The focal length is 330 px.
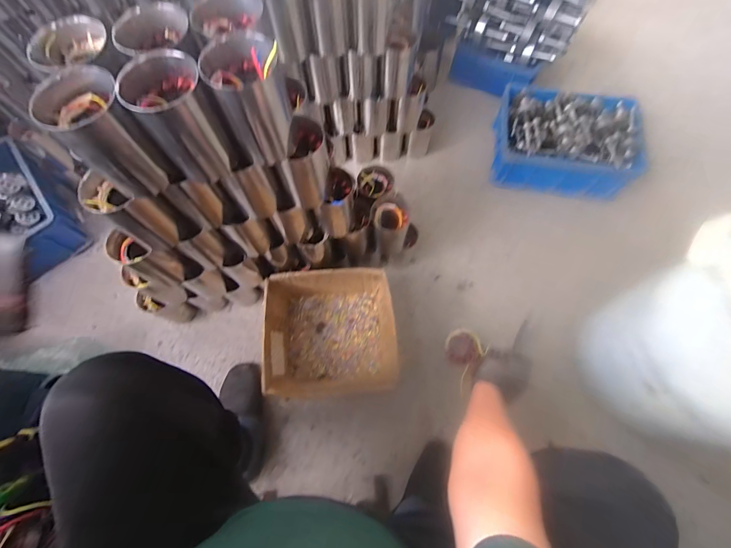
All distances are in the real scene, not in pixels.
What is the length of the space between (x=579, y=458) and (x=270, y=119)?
0.602m

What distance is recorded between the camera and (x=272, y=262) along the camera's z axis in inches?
32.49

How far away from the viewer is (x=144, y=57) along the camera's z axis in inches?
14.87

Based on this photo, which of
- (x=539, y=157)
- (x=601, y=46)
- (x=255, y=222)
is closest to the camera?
(x=255, y=222)

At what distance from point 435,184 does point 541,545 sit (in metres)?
0.884

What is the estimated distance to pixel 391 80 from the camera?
0.845 metres

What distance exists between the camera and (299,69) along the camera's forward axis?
79.1cm

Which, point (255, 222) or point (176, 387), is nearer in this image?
point (176, 387)

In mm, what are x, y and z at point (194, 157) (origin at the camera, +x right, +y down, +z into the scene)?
(-229, -156, 447)

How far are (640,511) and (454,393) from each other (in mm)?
443

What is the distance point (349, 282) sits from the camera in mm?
871

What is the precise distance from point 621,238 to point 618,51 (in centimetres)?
85.6

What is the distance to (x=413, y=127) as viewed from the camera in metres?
1.006

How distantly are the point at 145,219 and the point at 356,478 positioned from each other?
0.690 metres

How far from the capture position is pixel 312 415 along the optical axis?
82.5 cm

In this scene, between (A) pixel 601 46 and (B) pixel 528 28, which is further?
(A) pixel 601 46

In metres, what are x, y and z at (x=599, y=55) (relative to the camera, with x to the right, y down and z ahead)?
(0.905, -0.846, 1.293)

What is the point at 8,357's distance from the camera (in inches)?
35.38

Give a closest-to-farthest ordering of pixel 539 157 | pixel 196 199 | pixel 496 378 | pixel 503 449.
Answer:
1. pixel 503 449
2. pixel 196 199
3. pixel 496 378
4. pixel 539 157

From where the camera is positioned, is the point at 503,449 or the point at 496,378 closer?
the point at 503,449

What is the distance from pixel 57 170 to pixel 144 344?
1.897 ft

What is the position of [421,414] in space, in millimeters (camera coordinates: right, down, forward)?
(134, 340, 807)

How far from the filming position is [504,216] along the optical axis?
3.324 feet
